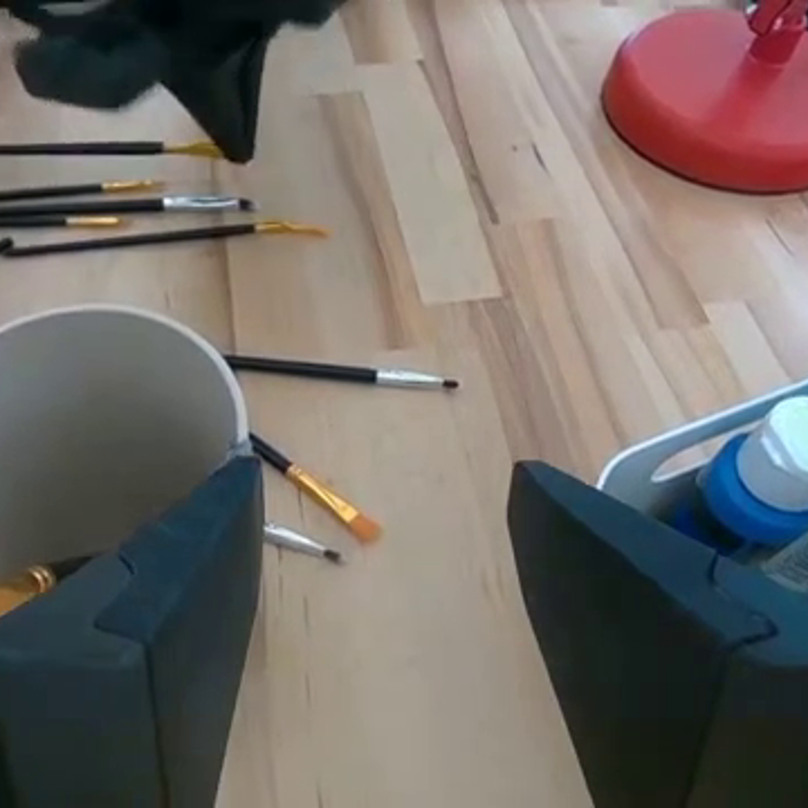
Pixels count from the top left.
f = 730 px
Operator: Seen from the reverse side of a transparent slide of this photo, which side of the brush at column 362, row 526 is the cup at column 72, row 423 on: left or right?
Robot: Right.
Operator: If you scanned the image starting at its right edge, which would you reach last, the brush at column 362, row 526 or the cup at column 72, row 423?
Robot: The cup.
